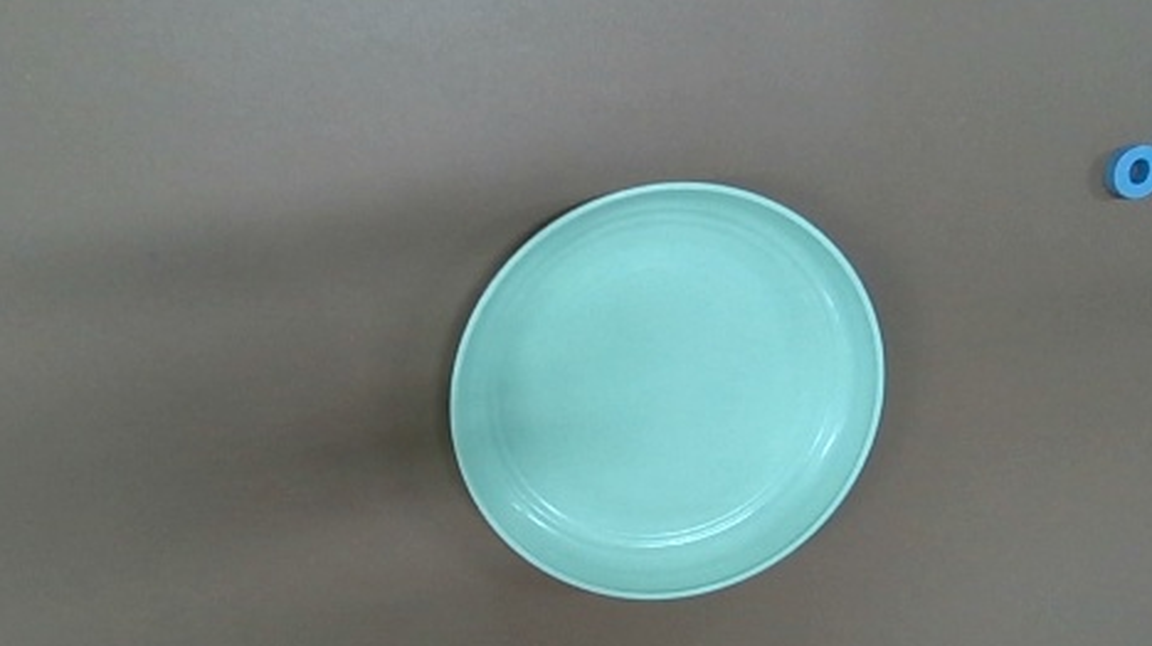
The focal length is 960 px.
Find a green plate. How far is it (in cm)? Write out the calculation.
Location: (664, 410)
Opposite edges: (452, 390), (881, 390)
Size in the image = 881 − 452 = 429 px
Real size ≈ 19.5 cm
Distance = focal length × real size / size in the image = 960 × 19.5 / 429 = 43.6 cm
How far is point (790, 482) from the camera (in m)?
0.461
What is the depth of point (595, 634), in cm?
48.7
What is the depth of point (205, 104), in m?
0.396
